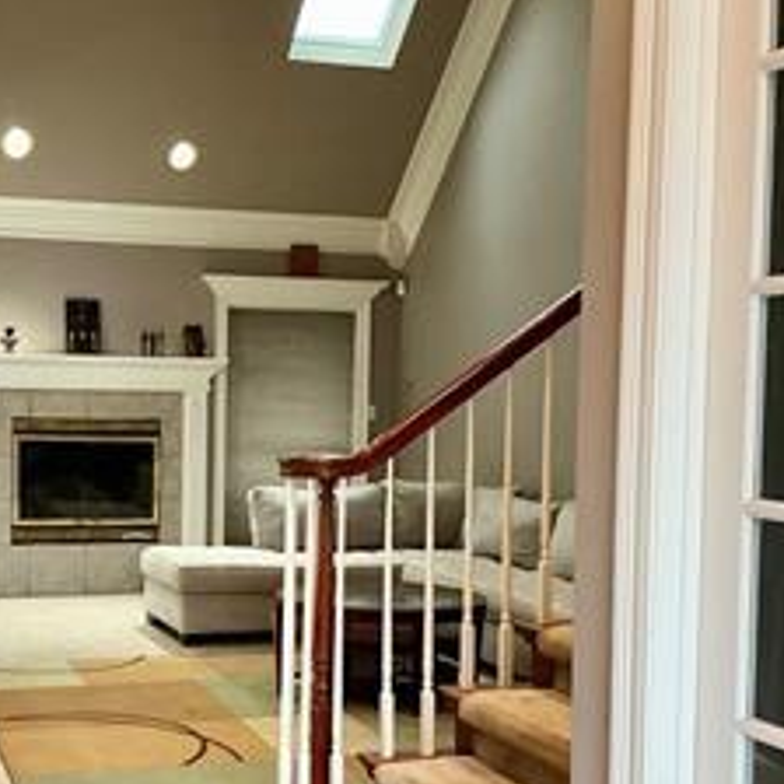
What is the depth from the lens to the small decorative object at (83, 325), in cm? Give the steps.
Edge pixels: (82, 296), (83, 355)
Actual span parallel to the image plane ≈ 40.5 cm
Span in the image = √((83 - 82)² + (355 - 296)²) = 59 px
Focal length ≈ 1360 px
Depth = focal length × actual span / span in the image = 1360 × 40.5 / 59 = 933.6 cm
